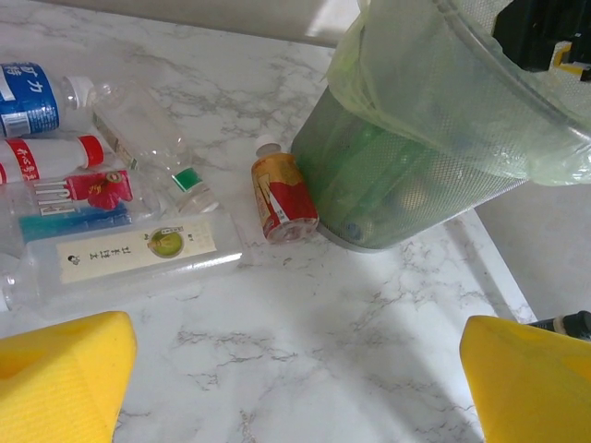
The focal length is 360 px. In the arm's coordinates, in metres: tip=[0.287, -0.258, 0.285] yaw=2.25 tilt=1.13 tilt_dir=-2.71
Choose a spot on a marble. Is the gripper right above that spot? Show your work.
Marble: pixel (295, 389)
Where the gripper would land: (150, 404)
Error right in the image ≈ 0.137 m
Error up in the image ≈ 0.022 m
Image right, in the arm's axes = (cos(yaw), sin(yaw)) = (cos(2.25), sin(2.25)) = (-0.628, 0.778)
Image up, in the arm's axes = (-sin(yaw), cos(yaw)) = (-0.778, -0.628)
Move = error right · image right + error up · image up = 0.137 · (-0.628, 0.778) + 0.022 · (-0.778, -0.628) = (-0.103, 0.093) m
Goal = tip + move = (0.287, -0.258) + (-0.103, 0.093) = (0.184, -0.165) m
Length of the move = √((-0.103)² + 0.093²) = 0.139 m
Lined up (within 0.02 m)? 0.139 ≥ 0.02, so no
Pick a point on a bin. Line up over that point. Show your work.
Bin: pixel (397, 185)
Where the gripper would land: (150, 404)
Error right in the image ≈ 0.177 m
Error up in the image ≈ 0.199 m
Image right, in the arm's axes = (cos(yaw), sin(yaw)) = (cos(2.25), sin(2.25)) = (-0.628, 0.778)
Image up, in the arm's axes = (-sin(yaw), cos(yaw)) = (-0.778, -0.628)
Move = error right · image right + error up · image up = 0.177 · (-0.628, 0.778) + 0.199 · (-0.778, -0.628) = (-0.266, 0.013) m
Goal = tip + move = (0.287, -0.258) + (-0.266, 0.013) = (0.021, -0.245) m
Length of the move = √((-0.266)² + 0.013²) = 0.266 m
Lined up before the move (within 0.02 m)? 0.266 ≥ 0.02, so no
